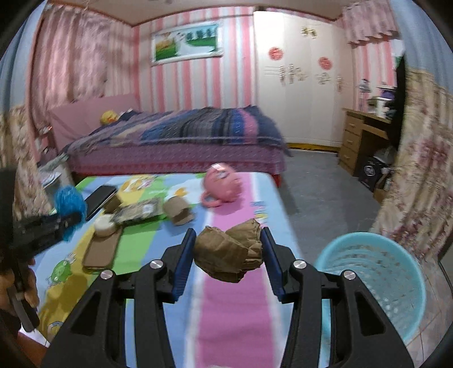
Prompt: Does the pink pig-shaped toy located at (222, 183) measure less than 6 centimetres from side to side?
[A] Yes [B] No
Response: B

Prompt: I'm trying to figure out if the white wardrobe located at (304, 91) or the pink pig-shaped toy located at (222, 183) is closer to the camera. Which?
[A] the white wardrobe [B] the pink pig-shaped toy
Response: B

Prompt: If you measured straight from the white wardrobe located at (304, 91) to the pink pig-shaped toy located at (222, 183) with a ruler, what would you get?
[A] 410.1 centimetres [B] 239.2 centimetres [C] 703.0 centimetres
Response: B

